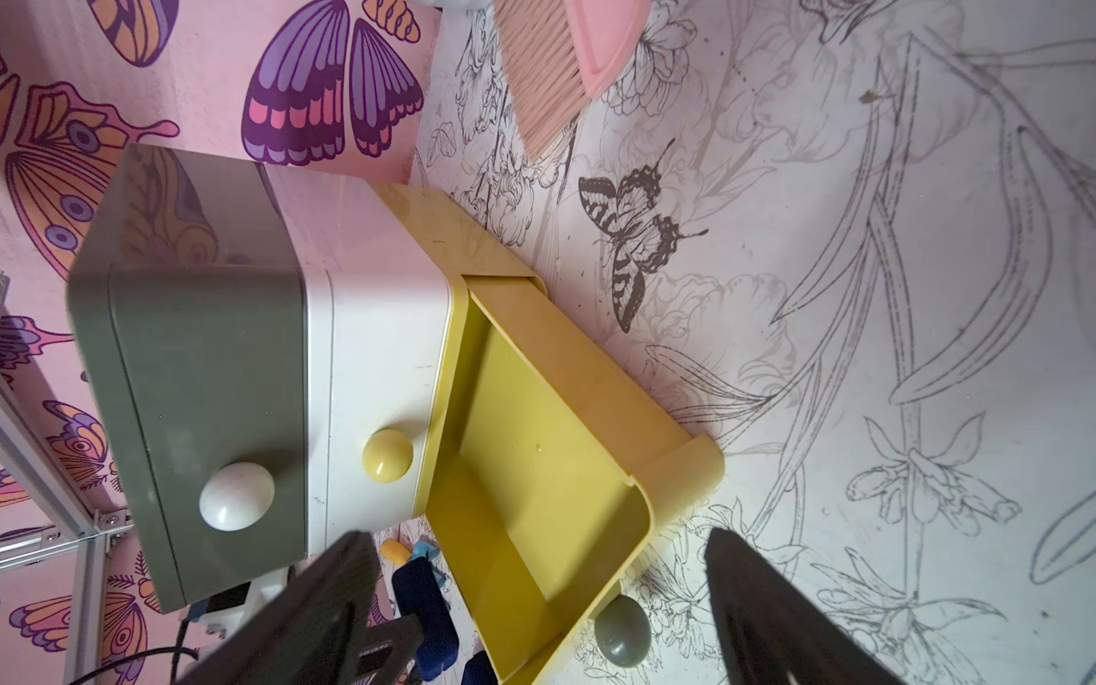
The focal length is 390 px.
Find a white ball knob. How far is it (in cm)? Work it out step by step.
Location: (237, 493)
Endpoints: (214, 474), (259, 518)
Span in the image = √((259 - 214)² + (518 - 474)²) = 63 px
Actual span ≈ 2.8 cm
Distance = focal length · actual span / span in the image = 390 · 2.8 / 63 = 17.3 cm
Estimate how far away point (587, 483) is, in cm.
24.0
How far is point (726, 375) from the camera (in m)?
0.17
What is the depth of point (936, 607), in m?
0.13
